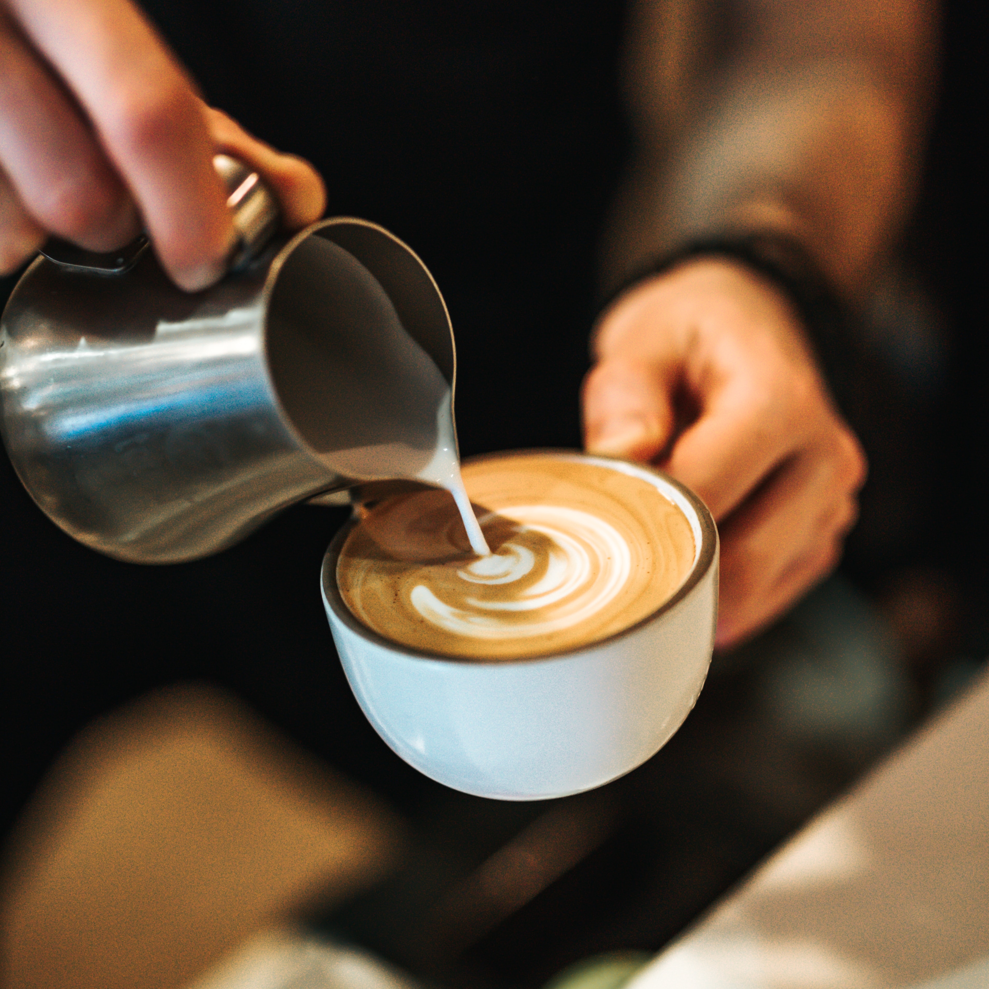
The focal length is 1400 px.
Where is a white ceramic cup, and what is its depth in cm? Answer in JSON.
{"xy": [547, 692], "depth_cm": 32.4}
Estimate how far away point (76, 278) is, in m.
0.32
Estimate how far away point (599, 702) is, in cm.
33.0
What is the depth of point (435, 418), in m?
0.39
